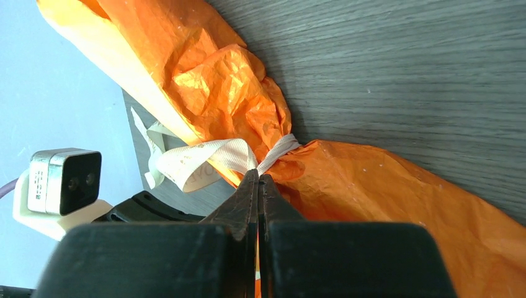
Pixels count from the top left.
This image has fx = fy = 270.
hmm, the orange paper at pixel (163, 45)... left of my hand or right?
Looks like left.

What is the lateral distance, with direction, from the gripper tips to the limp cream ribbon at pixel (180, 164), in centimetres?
Looks like 5.4 centimetres to the left.

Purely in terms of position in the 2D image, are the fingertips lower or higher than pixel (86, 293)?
In the 2D image, the fingertips appear higher than pixel (86, 293).

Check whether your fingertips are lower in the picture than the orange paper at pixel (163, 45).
Yes.

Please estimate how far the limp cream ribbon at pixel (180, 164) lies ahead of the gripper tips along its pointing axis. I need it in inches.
Roughly 1.0 inches ahead of the tips.

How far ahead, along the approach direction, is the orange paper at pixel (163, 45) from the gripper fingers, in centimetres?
Still 7.9 centimetres.

